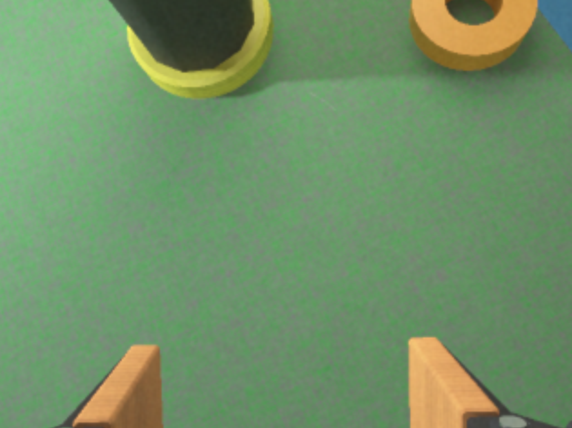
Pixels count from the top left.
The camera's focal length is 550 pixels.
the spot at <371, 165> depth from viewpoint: 0.315 meters
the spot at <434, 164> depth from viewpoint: 0.311 meters
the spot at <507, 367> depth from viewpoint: 0.286 meters
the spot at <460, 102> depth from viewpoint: 0.316 meters
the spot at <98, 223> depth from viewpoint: 0.329 meters
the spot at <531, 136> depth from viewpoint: 0.307 meters
